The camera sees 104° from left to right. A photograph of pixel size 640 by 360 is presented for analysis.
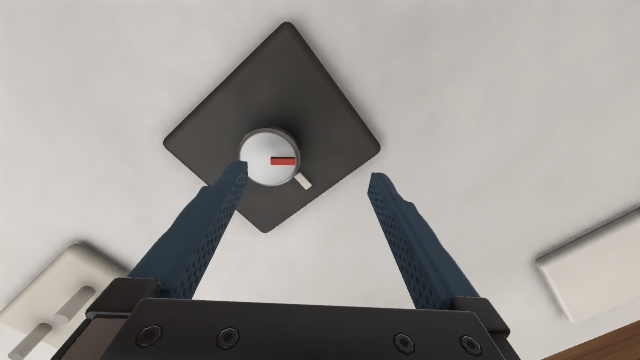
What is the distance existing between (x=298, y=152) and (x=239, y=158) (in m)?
0.048

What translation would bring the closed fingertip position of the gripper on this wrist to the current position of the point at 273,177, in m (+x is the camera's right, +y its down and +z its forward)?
(-0.033, -0.001, 0.045)

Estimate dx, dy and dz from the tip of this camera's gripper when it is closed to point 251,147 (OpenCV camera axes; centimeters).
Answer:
(-4.8, -2.5, 3.3)

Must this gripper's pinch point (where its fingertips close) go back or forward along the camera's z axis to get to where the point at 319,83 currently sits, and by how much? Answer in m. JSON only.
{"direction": "forward", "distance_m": 0.043}

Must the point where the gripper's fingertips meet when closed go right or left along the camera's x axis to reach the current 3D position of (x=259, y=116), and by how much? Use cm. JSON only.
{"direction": "left", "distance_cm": 4.7}

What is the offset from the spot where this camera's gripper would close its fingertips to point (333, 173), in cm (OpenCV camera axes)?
(2.0, -0.5, 8.0)

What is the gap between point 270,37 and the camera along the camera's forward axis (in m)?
0.197

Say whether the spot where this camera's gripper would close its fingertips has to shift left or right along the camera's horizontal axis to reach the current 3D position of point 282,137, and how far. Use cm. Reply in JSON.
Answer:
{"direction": "left", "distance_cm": 2.3}

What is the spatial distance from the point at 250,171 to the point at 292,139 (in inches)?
1.76

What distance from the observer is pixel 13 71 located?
0.212 m

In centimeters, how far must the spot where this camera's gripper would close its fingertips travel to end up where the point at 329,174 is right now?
8.2

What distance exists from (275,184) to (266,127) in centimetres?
4.9

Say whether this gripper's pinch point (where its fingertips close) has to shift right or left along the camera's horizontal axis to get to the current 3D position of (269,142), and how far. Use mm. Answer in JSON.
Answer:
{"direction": "left", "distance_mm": 33}

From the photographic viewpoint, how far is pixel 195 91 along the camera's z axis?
0.736 feet

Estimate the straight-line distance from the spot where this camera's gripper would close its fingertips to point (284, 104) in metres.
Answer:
0.085

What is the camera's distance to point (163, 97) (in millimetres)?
226

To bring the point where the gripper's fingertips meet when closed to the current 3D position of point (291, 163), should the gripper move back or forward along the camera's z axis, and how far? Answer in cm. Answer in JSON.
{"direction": "forward", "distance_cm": 3.6}

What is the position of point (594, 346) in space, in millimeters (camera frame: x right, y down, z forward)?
(1870, 1134, 1708)

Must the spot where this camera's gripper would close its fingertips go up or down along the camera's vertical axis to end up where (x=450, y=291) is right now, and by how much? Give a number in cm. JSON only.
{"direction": "down", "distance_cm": 3.7}

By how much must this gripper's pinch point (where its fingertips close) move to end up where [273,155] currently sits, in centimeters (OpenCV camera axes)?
(-3.1, -1.9, 3.7)
